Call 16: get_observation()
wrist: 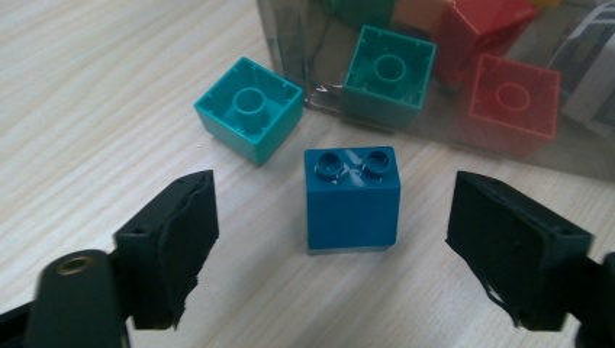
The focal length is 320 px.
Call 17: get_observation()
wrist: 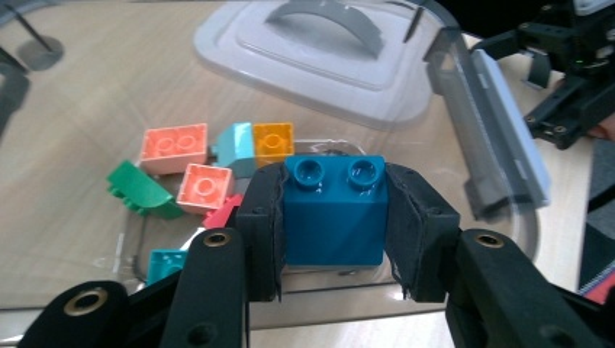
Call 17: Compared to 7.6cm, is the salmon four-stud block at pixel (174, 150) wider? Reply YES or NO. NO
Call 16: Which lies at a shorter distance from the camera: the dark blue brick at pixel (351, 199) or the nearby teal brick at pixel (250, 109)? Checking the dark blue brick at pixel (351, 199) against the nearby teal brick at pixel (250, 109), the one with less depth is the dark blue brick.
